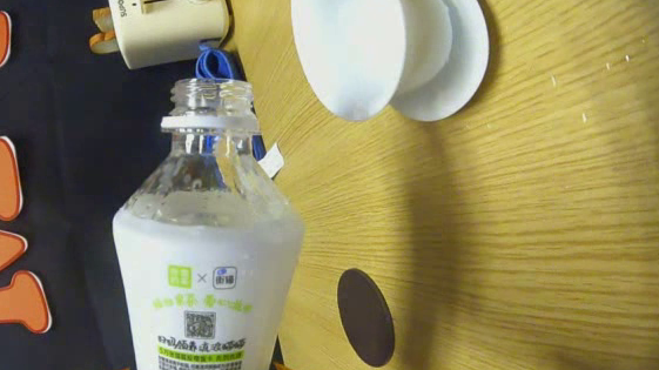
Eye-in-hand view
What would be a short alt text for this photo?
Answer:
An open clear bottle with a printed label, near white dishware on a wood-grain table, in a sideways view.
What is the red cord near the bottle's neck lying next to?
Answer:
The cord is blue, not red.
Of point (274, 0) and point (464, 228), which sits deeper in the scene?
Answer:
Point (274, 0)
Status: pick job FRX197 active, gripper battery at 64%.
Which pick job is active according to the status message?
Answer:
The active pick job is FRX197.
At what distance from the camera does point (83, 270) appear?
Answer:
About 40.1 cm
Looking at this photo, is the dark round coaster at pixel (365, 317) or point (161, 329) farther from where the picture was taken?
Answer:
The dark round coaster at pixel (365, 317)
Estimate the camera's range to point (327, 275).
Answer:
About 33.1 cm
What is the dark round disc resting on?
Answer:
The wood-grain table.
